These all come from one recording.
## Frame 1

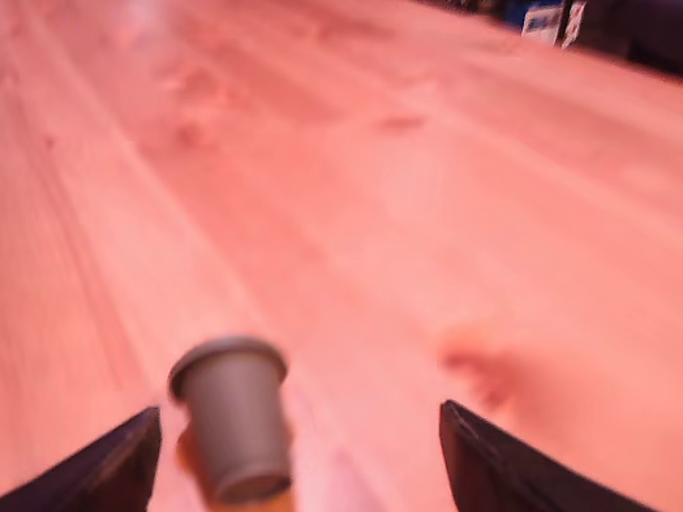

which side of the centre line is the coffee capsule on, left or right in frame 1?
Left
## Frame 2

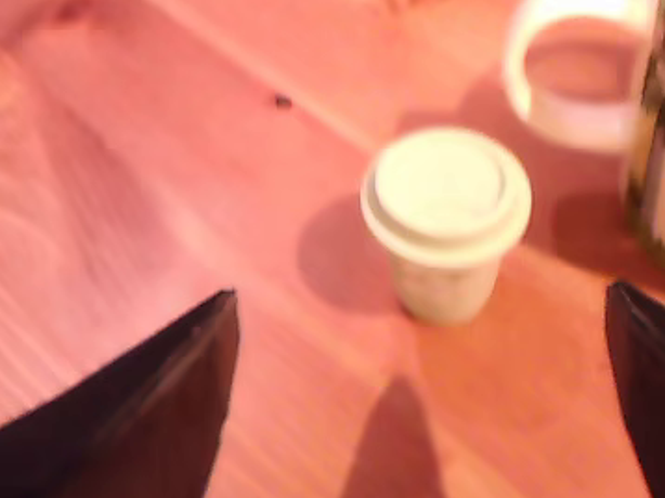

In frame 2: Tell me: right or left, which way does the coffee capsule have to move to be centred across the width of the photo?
Left
